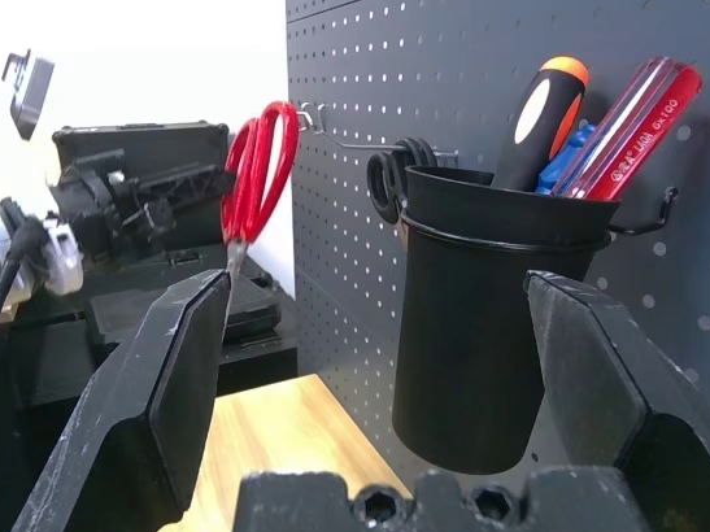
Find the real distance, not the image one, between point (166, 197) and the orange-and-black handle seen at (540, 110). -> 0.209 metres
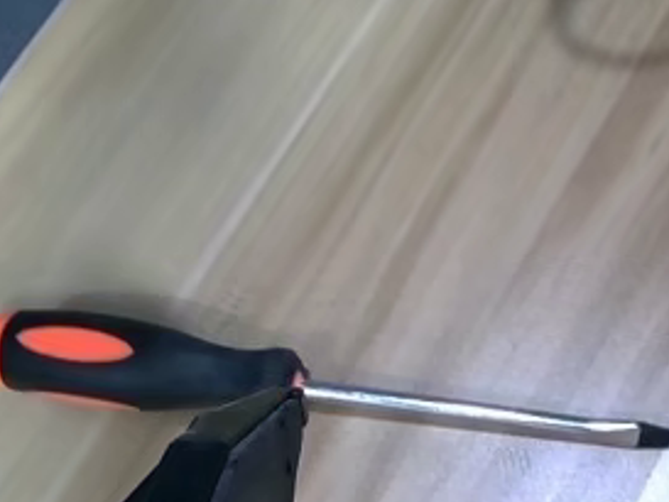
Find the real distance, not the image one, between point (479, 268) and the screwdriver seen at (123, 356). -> 0.094 metres
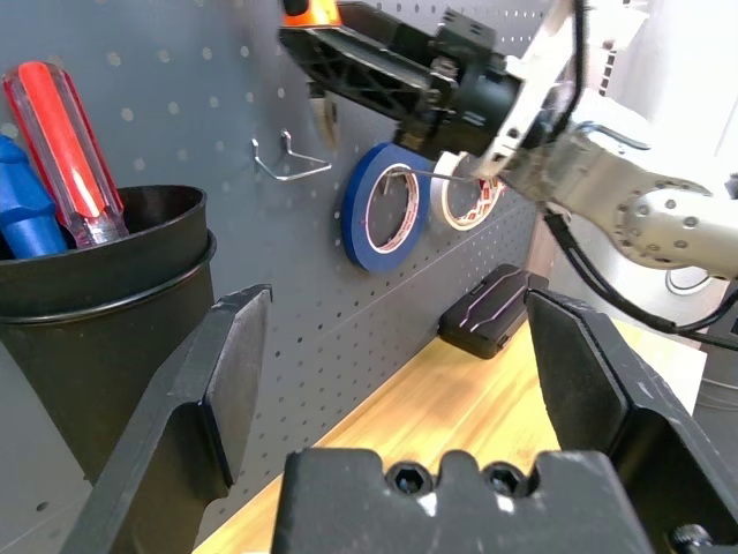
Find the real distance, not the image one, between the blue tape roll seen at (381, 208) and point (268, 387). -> 0.182 metres
